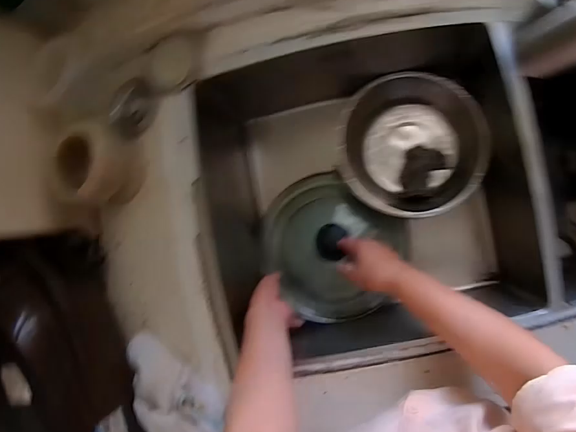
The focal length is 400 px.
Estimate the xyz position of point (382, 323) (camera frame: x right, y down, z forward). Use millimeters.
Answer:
(157, 181, 640)

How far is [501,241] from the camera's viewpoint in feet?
1.901

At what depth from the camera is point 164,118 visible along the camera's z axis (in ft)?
1.700

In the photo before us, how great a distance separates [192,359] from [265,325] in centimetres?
11.6

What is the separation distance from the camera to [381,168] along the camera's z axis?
663 mm

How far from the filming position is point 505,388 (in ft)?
0.980

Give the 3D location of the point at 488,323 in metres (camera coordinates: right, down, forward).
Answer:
(0.186, 0.100, 0.329)

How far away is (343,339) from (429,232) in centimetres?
32.8

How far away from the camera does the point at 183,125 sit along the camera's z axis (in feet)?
1.675

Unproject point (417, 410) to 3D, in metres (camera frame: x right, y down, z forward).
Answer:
(0.123, 0.194, 0.347)

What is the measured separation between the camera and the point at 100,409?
0.397 meters

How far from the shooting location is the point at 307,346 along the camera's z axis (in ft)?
2.024

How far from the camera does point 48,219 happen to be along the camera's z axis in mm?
418

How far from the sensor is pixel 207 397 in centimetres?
49.3
